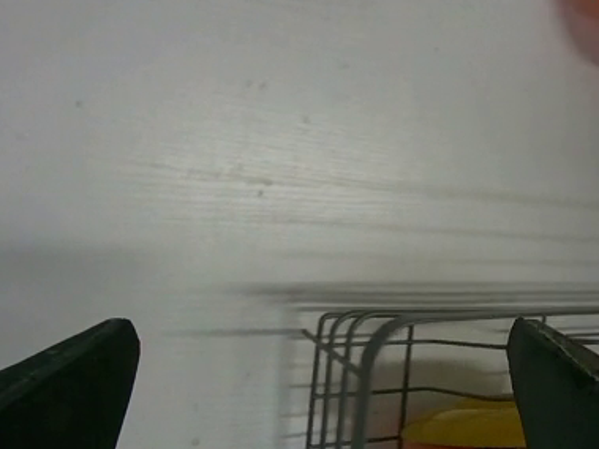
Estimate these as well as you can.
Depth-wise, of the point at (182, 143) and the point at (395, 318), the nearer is the point at (182, 143).
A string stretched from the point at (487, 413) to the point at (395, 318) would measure 85 millimetres.
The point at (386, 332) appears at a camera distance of 374 millimetres.
